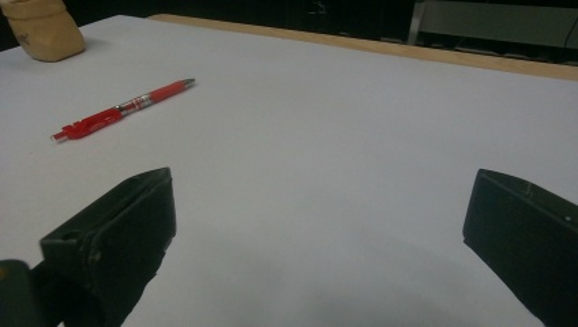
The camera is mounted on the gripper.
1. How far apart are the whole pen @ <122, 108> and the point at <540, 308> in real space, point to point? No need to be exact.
~33 cm
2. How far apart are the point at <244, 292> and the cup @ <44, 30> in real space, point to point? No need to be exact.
~47 cm
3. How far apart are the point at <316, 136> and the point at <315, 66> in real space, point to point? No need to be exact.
~14 cm
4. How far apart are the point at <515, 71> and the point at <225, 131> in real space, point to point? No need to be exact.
~36 cm
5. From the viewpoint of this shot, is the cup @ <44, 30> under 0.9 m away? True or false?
true
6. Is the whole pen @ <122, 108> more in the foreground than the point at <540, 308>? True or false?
false
